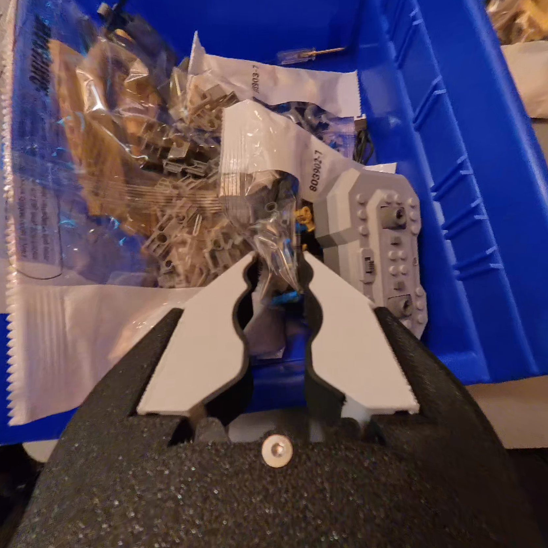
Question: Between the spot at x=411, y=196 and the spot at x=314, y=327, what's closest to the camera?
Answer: the spot at x=314, y=327

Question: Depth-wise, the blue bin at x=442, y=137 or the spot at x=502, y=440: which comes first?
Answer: the blue bin at x=442, y=137

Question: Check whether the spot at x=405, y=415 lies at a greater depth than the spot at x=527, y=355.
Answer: no

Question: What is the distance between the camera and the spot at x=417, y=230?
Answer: about 15.3 cm

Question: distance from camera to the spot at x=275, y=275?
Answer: about 14.2 cm

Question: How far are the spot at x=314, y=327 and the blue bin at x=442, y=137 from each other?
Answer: about 12.3 cm

